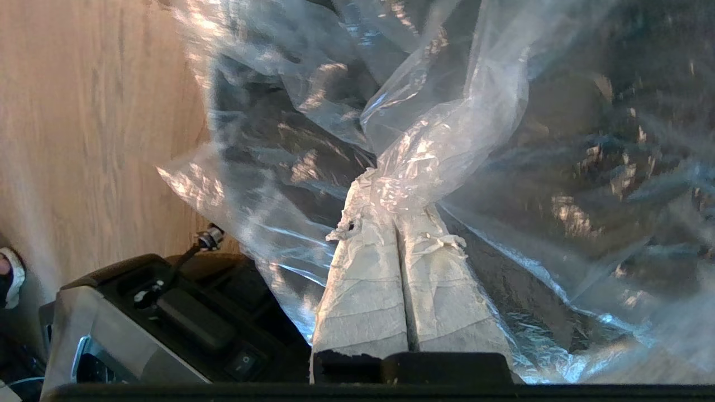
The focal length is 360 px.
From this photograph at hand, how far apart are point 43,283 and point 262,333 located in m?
1.046

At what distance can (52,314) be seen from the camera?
1.769 ft

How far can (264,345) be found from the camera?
40.4 centimetres

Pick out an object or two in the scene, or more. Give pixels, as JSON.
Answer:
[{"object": "trash bag", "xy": [447, 140]}]

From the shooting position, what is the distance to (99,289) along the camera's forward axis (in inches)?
15.52

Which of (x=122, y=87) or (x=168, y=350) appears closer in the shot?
(x=168, y=350)

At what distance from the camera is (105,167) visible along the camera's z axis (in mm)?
752

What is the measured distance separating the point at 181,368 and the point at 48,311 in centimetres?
34.6

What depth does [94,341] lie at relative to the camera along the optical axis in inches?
17.36

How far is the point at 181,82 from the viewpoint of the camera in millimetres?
586

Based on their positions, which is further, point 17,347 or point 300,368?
point 17,347

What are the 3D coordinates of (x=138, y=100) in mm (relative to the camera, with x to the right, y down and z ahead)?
(-395, -185, 645)

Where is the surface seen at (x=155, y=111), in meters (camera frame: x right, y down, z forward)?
(-0.357, -0.162, 0.633)

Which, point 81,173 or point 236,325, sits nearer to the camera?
point 236,325

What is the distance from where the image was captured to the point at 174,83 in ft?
1.944

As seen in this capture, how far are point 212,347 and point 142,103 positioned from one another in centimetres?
48.5

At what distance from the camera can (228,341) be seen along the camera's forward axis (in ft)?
1.263

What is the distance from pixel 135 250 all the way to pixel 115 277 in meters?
0.436
